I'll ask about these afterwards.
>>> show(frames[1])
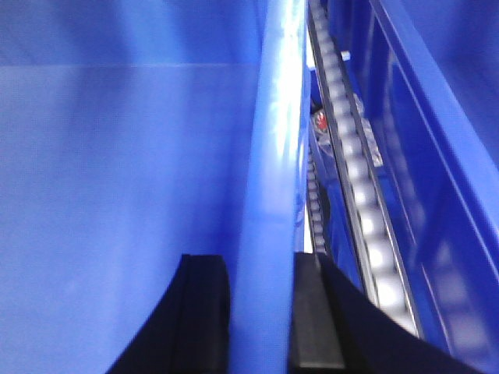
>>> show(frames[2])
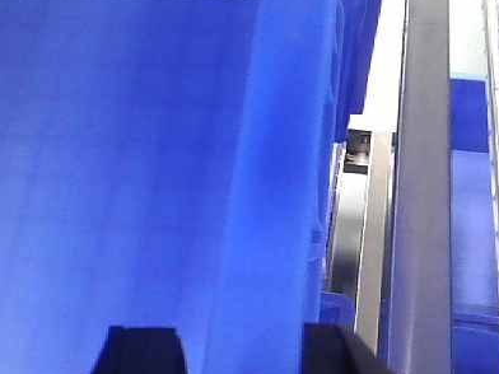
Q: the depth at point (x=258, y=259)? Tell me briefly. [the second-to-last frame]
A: The depth is 0.096 metres.
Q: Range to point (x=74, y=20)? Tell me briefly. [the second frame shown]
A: It's roughly 0.333 metres from the lens.
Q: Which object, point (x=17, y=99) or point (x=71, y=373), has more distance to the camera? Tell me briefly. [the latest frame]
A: Point (x=17, y=99) lies farther out.
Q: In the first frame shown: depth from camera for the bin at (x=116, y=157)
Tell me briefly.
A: Depth: 0.318 metres.
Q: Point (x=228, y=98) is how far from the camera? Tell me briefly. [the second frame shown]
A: The depth is 0.310 metres.
